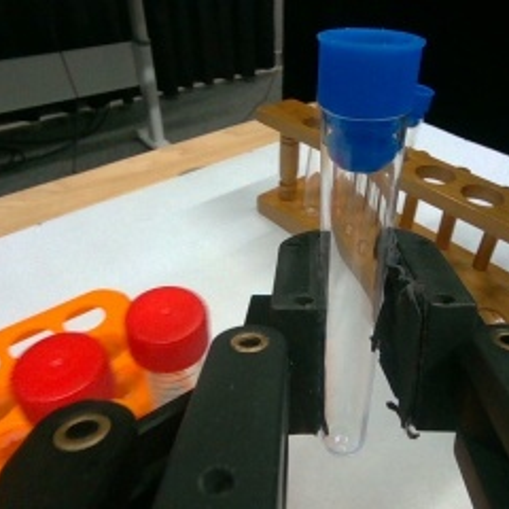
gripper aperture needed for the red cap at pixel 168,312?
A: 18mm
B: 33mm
A
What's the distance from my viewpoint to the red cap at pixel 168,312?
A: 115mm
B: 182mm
A
